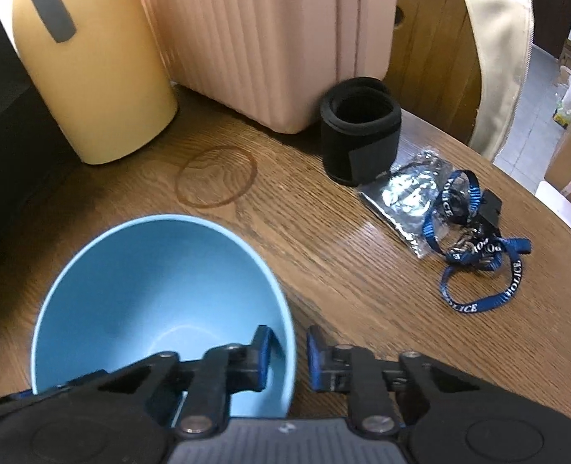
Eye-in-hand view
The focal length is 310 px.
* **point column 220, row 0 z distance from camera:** 19 cm
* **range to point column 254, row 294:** 16 cm
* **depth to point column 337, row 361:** 10 cm
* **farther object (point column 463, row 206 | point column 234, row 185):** point column 234, row 185
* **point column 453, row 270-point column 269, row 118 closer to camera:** point column 453, row 270
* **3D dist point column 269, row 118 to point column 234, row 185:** 7 cm
